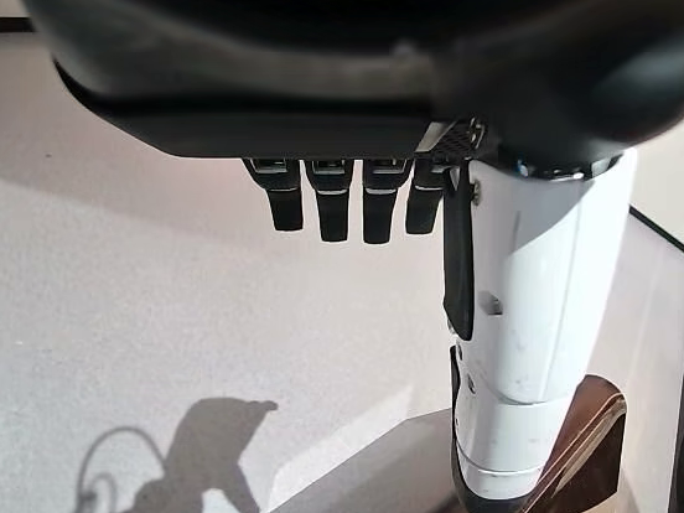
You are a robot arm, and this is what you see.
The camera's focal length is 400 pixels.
[request] How far back from the lens is the point at (x=222, y=288)? Give it in cm. Digits only.
[reply] 72.1
[request] Of the point at (x=388, y=263) and the point at (x=210, y=511), which one is farther from the camera?
[reply] point at (x=388, y=263)
[request] Estimate the camera's range to the point at (x=260, y=347). Give it in cm. Digits only.
[reply] 67.4
[request] Please report the distance between the lens and the point at (x=268, y=208). Give it in cm. Digits only.
[reply] 88.9
